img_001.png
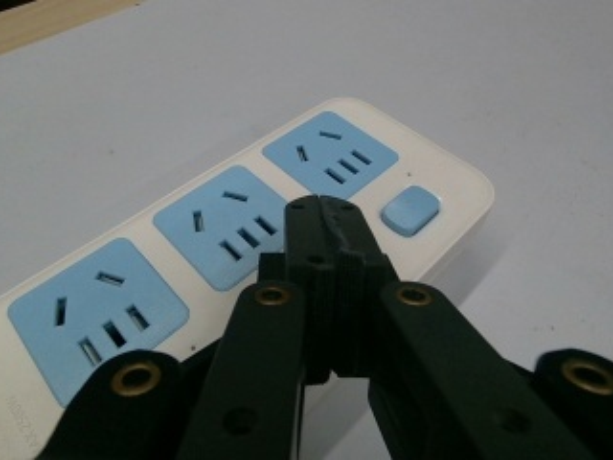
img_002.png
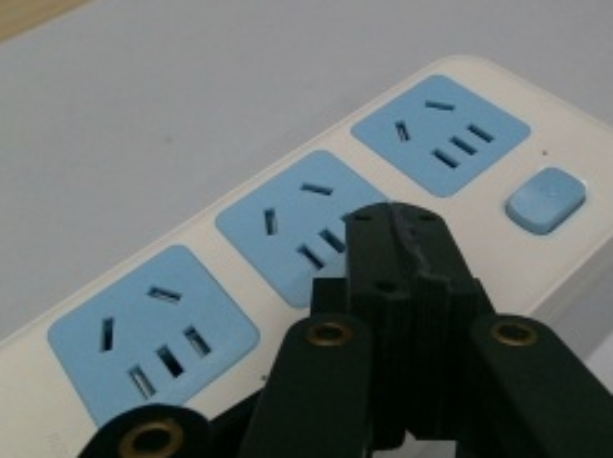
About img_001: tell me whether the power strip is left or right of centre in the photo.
Left.

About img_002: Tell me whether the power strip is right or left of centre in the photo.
Right.

